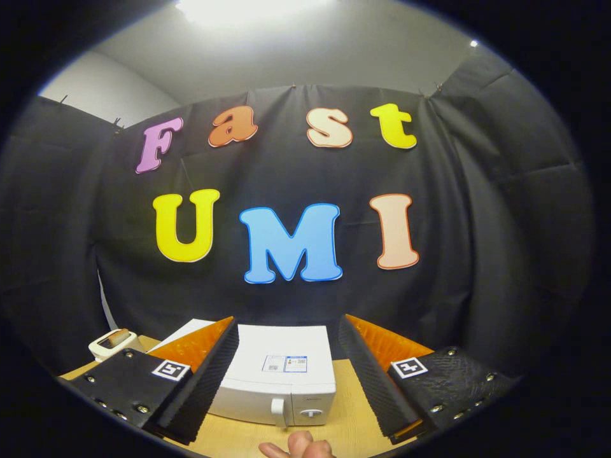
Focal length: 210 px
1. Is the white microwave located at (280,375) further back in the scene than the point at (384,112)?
No
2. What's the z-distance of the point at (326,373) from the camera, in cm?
Estimated at 28.3 cm.
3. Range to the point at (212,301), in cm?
The depth is 66.4 cm.
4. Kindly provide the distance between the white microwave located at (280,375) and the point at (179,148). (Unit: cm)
roughly 98.3 cm
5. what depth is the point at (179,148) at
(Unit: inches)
The depth is 28.7 in.
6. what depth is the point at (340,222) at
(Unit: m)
Somewhere near 0.681 m.
